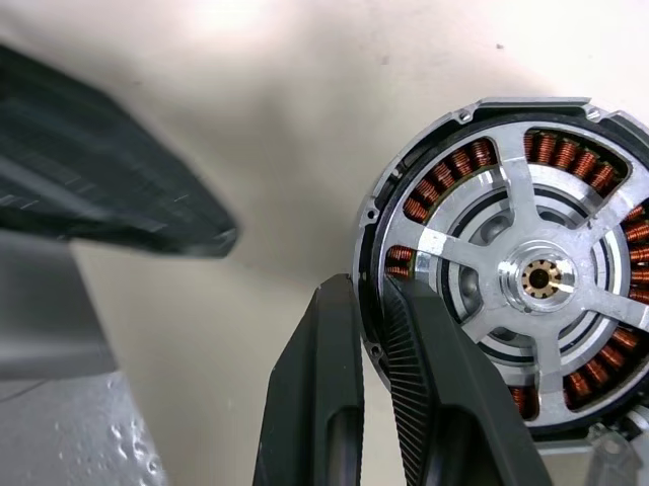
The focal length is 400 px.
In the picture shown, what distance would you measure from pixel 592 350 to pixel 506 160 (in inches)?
1.88

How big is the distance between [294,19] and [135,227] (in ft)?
0.421

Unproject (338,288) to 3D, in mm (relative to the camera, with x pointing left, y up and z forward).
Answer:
(-4, -9, 82)

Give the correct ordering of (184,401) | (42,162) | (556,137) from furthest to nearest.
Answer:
(184,401) > (556,137) > (42,162)

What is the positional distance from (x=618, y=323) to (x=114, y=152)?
0.371 feet

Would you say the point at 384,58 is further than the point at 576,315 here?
Yes

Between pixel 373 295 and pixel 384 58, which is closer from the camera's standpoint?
pixel 373 295

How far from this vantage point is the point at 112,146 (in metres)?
0.074

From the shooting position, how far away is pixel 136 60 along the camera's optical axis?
16.1 cm

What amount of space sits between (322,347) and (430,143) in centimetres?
5.8

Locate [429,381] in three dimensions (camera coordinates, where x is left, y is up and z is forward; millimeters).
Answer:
(-17, -21, 61)

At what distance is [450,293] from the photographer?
0.310 ft

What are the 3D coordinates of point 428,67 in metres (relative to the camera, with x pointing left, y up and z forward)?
(-0.043, 0.069, 0.155)

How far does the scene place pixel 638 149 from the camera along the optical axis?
0.291 feet

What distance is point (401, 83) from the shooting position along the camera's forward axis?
154mm

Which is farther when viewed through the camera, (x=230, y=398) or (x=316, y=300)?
(x=230, y=398)

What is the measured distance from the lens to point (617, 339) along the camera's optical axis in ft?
0.297

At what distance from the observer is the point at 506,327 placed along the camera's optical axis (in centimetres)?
8.9

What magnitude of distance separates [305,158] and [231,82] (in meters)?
0.045

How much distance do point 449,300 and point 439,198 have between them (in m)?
0.024

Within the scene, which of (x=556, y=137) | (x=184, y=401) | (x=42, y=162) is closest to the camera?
(x=42, y=162)

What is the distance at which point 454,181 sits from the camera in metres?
0.096

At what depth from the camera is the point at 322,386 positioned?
0.060m
